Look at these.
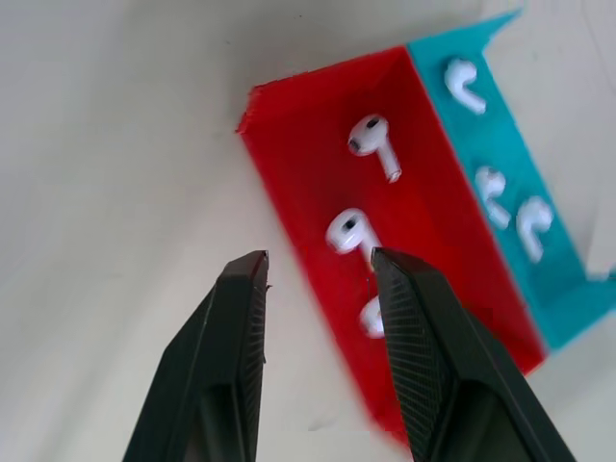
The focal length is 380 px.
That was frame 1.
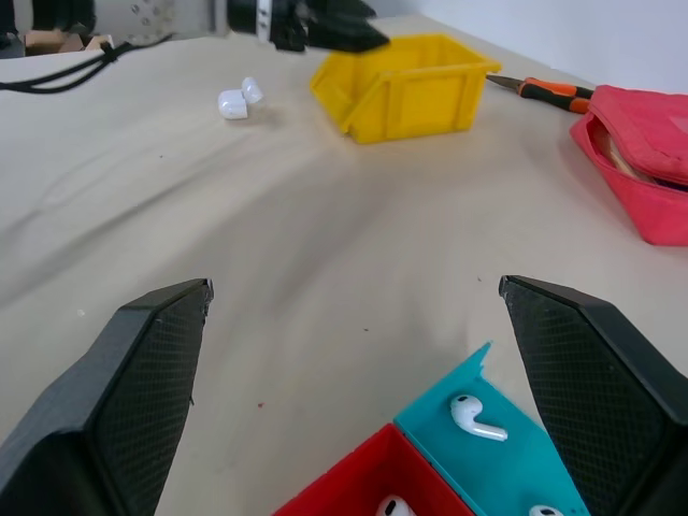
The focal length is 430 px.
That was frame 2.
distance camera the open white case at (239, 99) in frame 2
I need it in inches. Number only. 19.4
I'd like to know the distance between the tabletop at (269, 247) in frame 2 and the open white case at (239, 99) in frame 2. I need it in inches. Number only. 9.6
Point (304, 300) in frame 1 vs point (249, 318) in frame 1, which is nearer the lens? point (249, 318) in frame 1
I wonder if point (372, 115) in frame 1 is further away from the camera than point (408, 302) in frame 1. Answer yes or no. yes
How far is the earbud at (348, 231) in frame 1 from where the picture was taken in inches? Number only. 7.3
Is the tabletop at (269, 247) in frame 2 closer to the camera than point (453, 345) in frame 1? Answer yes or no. no
